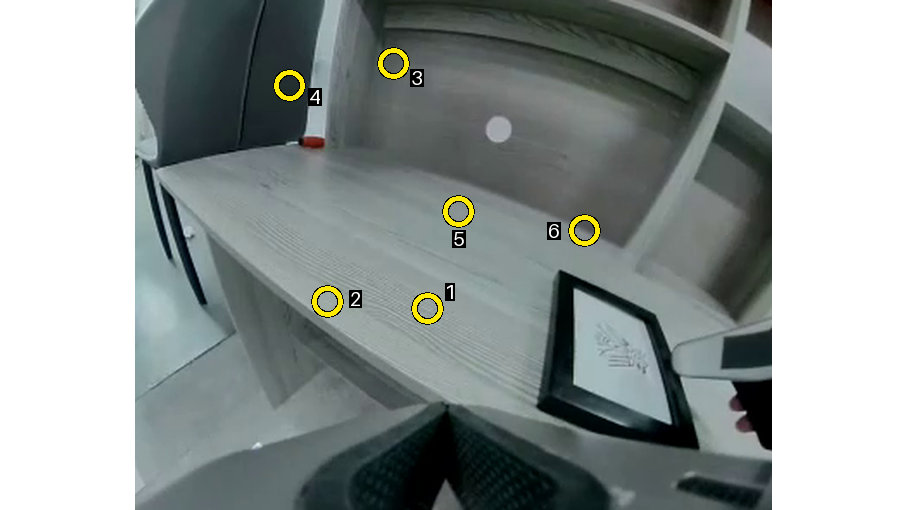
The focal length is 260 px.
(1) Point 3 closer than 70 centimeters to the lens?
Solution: yes
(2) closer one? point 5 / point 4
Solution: point 5
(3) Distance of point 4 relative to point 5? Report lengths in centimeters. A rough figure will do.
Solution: 53 centimeters
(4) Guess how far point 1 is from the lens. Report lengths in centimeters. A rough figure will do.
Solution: 17 centimeters
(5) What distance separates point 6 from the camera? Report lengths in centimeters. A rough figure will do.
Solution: 44 centimeters
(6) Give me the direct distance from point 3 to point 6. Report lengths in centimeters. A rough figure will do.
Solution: 53 centimeters
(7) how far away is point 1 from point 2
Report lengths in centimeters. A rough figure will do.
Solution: 7 centimeters
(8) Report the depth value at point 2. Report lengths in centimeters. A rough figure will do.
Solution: 15 centimeters
